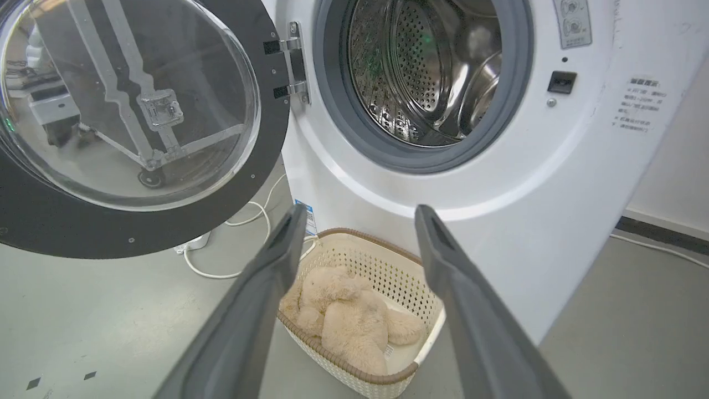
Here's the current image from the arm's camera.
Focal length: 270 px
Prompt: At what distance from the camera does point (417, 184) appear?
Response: Roughly 464 millimetres

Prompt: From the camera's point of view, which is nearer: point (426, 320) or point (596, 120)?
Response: Point (596, 120)

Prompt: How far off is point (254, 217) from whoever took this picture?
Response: Roughly 920 millimetres

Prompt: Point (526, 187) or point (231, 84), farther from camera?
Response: Point (231, 84)

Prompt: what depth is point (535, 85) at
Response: Roughly 294 millimetres

